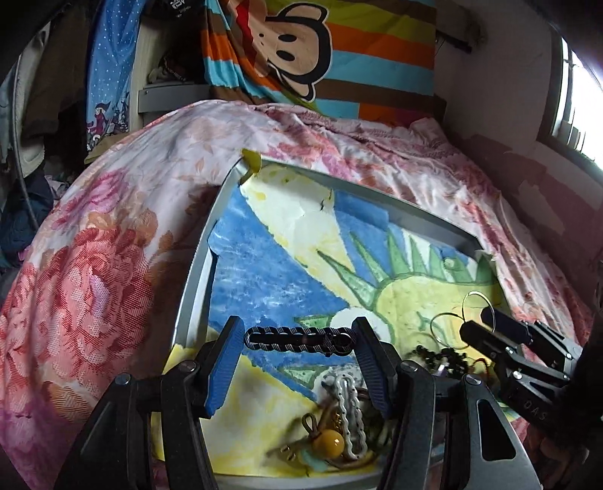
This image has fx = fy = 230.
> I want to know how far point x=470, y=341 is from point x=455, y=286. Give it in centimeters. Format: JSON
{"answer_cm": 12.4}
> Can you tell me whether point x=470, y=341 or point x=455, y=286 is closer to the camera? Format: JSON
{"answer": "point x=470, y=341"}
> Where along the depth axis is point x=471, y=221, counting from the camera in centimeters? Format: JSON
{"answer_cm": 48.9}
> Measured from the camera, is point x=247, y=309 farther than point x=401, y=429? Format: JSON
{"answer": true}
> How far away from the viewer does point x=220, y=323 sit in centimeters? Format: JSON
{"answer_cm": 12.7}
